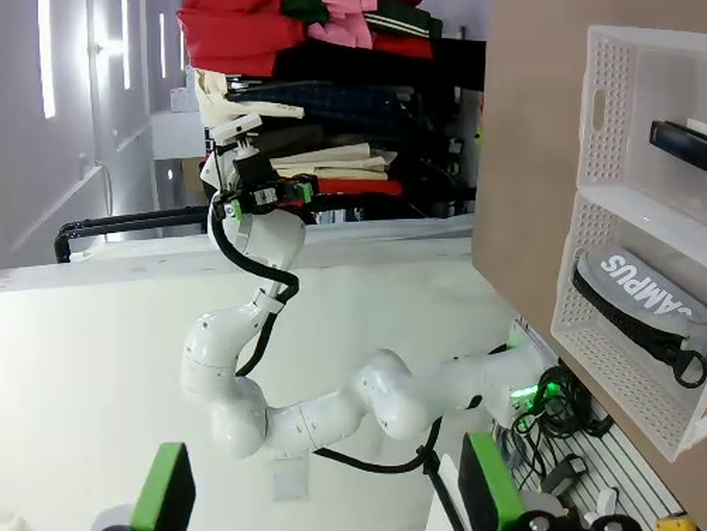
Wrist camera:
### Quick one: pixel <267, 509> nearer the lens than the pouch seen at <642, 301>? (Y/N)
N

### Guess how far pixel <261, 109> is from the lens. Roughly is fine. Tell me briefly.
The camera is separated from pixel <261, 109> by 1.9 m.

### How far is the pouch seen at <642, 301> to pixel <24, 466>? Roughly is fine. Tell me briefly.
The distance separating the pouch seen at <642, 301> and pixel <24, 466> is roughly 2.9 m.

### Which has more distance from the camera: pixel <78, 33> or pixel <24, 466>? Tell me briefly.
Between pixel <78, 33> and pixel <24, 466>, the one that lies farther from the camera is pixel <78, 33>.

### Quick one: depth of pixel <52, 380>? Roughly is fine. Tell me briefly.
Pixel <52, 380> lies at roughly 2.0 m from the camera.

